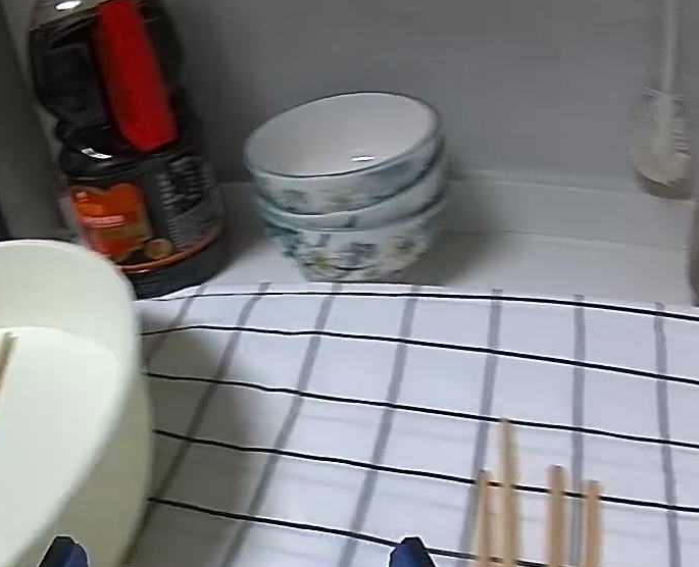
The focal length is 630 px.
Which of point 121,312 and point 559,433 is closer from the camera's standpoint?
point 121,312

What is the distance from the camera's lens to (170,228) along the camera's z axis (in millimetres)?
394

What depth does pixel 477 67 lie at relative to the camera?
0.403 metres

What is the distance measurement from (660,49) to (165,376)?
14.88 inches

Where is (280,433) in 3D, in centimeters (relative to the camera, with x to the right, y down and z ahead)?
(-3.3, 7.3, 29.8)

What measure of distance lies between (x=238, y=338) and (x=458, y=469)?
14.6 centimetres

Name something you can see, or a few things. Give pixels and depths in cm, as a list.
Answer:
- bowls (340, 182): 32.8 cm

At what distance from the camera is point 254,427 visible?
30.1cm

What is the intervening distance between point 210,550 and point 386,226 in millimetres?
194

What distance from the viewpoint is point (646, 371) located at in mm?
305

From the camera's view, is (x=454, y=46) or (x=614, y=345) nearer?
(x=614, y=345)

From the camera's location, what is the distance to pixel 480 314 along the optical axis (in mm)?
337

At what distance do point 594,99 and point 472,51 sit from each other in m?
0.087

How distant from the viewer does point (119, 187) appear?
0.369 metres

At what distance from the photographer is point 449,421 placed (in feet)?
0.974

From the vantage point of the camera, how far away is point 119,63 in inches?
13.12

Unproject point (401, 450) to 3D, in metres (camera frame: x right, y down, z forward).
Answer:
(0.025, 0.077, 0.286)

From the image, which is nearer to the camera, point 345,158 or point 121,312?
point 121,312
